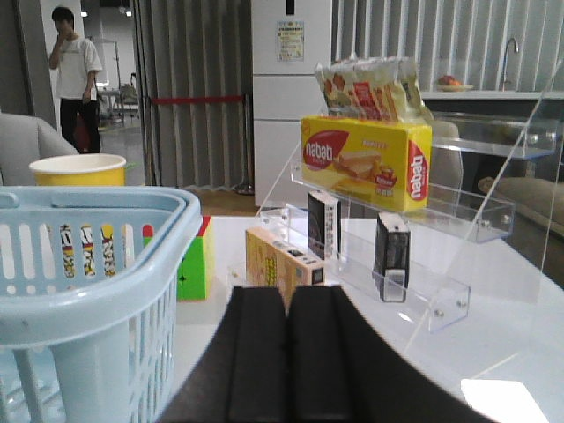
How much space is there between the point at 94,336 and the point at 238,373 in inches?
6.70

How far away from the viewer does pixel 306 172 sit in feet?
2.004

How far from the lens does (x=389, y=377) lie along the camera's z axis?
7.7cm

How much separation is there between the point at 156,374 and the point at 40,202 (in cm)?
19.9

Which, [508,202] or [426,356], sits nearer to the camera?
[508,202]

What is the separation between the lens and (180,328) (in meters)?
0.525

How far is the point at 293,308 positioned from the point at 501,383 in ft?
1.364

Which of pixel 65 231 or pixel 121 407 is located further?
pixel 65 231

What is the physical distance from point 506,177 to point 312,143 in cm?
25.8

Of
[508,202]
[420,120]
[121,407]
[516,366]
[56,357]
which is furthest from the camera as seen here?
[420,120]

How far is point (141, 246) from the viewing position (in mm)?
409

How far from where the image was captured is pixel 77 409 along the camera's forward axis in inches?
9.43

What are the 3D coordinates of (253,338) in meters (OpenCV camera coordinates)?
(-0.005, 0.029, 0.091)

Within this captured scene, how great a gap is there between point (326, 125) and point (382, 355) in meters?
0.491

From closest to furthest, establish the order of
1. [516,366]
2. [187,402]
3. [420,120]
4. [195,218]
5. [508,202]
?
[187,402], [195,218], [508,202], [516,366], [420,120]

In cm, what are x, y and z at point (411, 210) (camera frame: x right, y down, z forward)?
(14.4, 1.0, 47.5)

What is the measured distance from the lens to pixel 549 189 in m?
0.422

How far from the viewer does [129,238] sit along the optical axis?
0.409m

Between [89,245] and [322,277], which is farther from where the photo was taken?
[322,277]

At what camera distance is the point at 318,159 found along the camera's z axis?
22.86 inches

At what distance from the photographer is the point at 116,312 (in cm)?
21.9

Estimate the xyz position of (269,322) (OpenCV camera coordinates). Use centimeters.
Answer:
(-0.2, 2.7, 9.8)

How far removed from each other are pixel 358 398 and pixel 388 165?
0.421m
